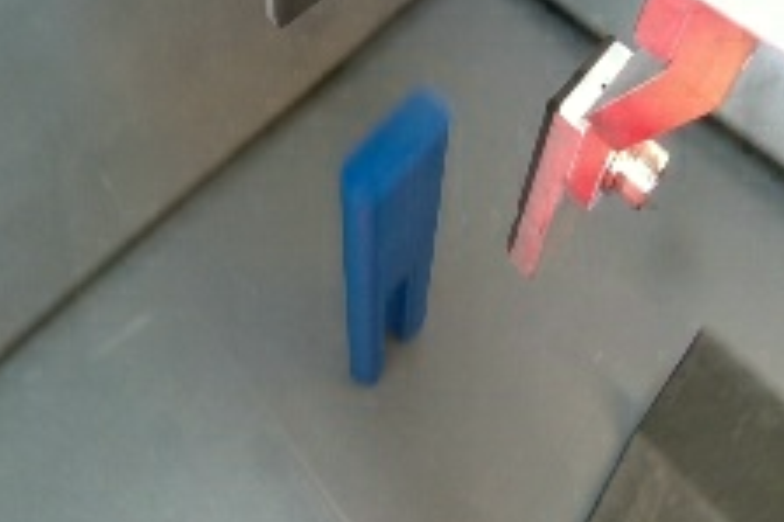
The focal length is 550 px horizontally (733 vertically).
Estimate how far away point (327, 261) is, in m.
0.27
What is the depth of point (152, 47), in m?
0.26
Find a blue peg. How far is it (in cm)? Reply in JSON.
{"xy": [393, 183], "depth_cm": 16.2}
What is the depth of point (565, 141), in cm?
10.6
